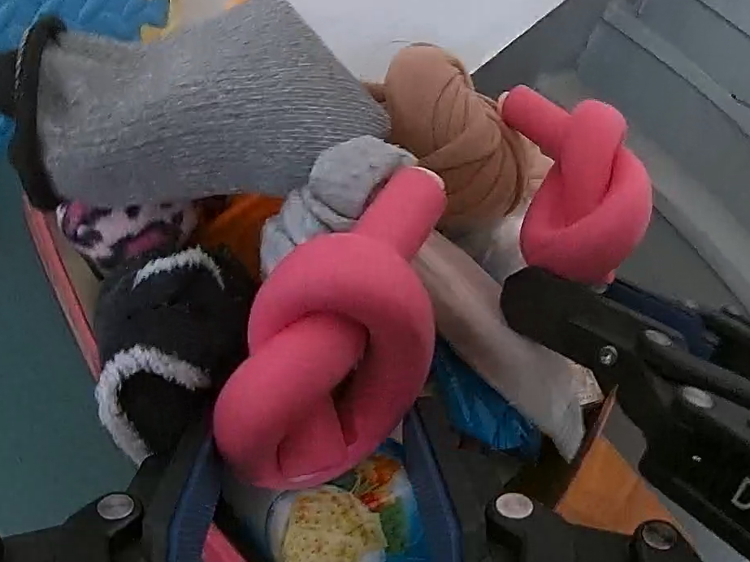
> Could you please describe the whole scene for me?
A container is filled with a jumble of soft items, including rolled or bundled fabrics in grey, tan and black, along with some colourful packaging. Two smooth pink knotted objects stand out among them. Dark mechanical gripper parts reach in from the bottom and right edges.
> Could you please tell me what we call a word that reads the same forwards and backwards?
A palindrome.
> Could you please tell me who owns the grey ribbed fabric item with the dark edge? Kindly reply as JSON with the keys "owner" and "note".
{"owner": null, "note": "The photo can't show who owns it."}
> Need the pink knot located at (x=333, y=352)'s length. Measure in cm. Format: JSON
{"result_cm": 7.8}
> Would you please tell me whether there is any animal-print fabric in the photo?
Yes, there is.
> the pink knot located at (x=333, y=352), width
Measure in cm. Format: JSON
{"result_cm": 3.8}
